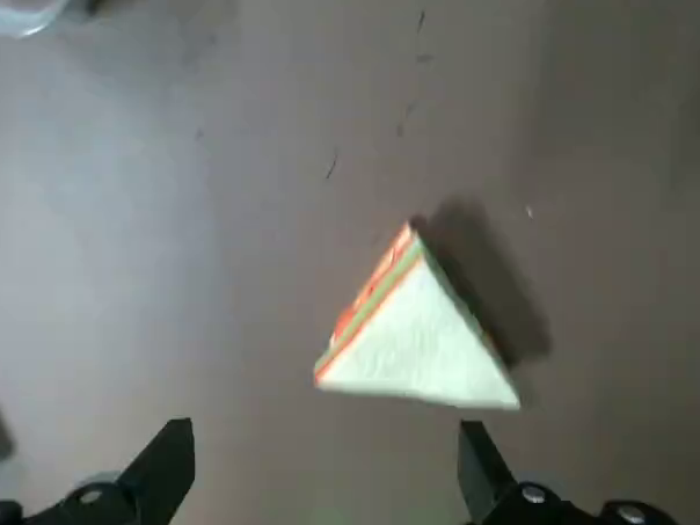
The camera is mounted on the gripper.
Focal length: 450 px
Query: is the sandwich at (416, 329) closer than 100 mm to the camera
Result: no
Query: is the point at (33, 189) closer than 200 mm to the camera
Result: no
Query: is the point at (568, 21) closer than 100 mm to the camera
Result: no
Query: is the point at (588, 49) closer than 100 mm to the camera
Result: no
